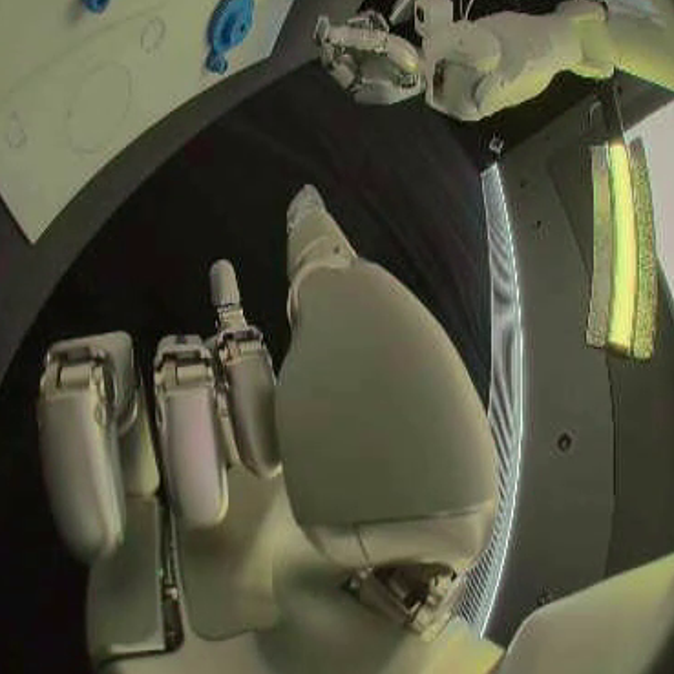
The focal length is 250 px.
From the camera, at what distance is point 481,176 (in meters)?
2.410

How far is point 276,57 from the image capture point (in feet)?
1.059

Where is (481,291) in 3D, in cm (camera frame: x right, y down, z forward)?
(101.0, -23.3, 156.7)

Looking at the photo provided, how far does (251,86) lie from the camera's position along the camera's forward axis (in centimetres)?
33.5

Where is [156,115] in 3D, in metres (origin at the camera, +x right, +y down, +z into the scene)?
(-0.176, -0.179, 0.161)

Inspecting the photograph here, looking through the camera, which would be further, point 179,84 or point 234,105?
point 234,105

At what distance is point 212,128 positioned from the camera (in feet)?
1.005

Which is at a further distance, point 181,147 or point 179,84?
point 181,147

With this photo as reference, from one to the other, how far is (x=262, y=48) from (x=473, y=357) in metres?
1.467

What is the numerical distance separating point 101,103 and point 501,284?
7.103 ft

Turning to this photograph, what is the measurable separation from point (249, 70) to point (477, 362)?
152.4 centimetres

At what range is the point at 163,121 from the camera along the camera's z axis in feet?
0.619

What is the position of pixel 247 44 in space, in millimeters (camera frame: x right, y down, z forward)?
(-103, -304, 213)

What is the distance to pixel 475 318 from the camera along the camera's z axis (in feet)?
4.666

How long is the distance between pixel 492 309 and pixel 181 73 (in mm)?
1985

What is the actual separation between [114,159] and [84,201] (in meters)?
0.046

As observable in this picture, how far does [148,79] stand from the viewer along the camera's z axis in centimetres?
12.0

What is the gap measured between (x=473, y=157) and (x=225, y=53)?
3.167 m

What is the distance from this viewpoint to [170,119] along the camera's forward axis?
19.9 cm

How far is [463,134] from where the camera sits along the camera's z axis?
2276 mm
